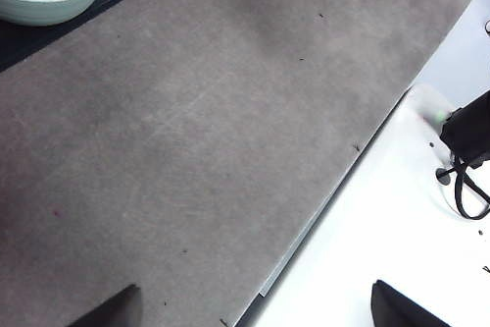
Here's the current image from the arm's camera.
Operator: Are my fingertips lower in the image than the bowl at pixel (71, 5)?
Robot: yes
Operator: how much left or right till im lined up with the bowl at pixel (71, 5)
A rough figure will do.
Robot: 5 inches left
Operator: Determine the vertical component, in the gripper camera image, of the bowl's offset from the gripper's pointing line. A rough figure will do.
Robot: 3 inches up
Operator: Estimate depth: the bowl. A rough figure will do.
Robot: 12 inches
